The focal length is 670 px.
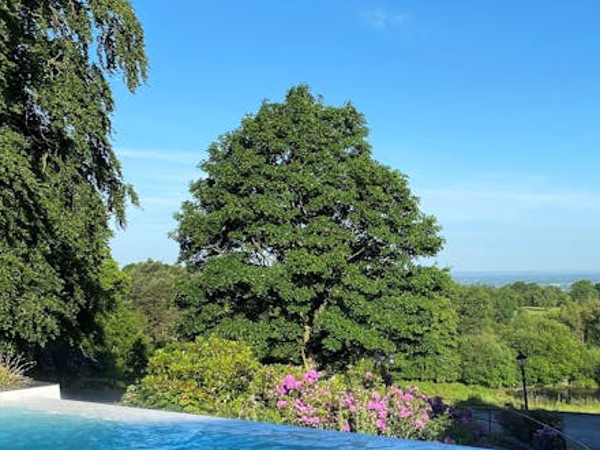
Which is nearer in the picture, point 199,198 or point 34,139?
point 34,139

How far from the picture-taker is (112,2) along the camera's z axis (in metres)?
15.7

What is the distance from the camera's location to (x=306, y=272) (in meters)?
17.4

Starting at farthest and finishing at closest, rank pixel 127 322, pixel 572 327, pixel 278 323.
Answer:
pixel 572 327
pixel 127 322
pixel 278 323

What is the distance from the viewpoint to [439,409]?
1423 centimetres

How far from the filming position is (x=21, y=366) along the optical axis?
16602 mm

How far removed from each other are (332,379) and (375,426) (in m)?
1.55

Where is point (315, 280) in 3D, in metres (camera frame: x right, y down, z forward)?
(0.45, 1.52, 18.44)

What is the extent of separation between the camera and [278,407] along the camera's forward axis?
12.3 m

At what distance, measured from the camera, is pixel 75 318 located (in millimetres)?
15659

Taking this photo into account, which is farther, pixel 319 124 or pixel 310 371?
pixel 319 124

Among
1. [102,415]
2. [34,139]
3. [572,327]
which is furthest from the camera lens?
[572,327]

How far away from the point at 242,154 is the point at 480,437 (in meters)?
10.3

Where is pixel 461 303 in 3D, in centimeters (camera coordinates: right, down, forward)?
(1896, 911, 7692)

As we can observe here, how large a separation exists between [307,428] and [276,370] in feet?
10.9

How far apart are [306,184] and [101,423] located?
30.8ft

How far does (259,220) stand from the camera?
1876 cm

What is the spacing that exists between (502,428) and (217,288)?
864 cm

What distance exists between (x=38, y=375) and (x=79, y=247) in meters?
9.72

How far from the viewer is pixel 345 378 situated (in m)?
13.8

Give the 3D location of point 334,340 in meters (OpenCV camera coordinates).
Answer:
(0.92, 3.03, 17.53)

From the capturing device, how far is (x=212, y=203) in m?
20.1

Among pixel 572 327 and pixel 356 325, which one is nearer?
pixel 356 325
